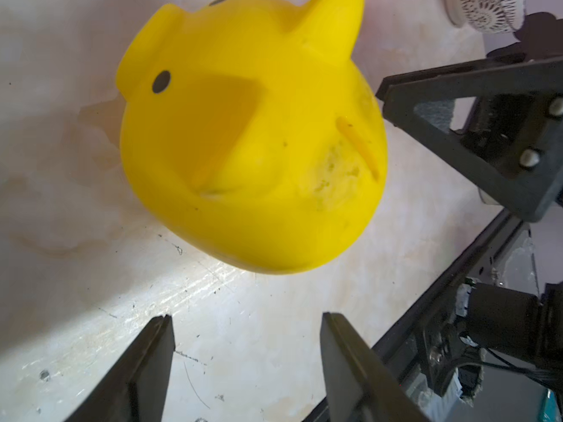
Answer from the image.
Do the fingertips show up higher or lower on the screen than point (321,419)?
Higher.
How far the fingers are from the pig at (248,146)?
Approximately 6.2 centimetres.
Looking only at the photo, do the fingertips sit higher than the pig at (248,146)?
No.
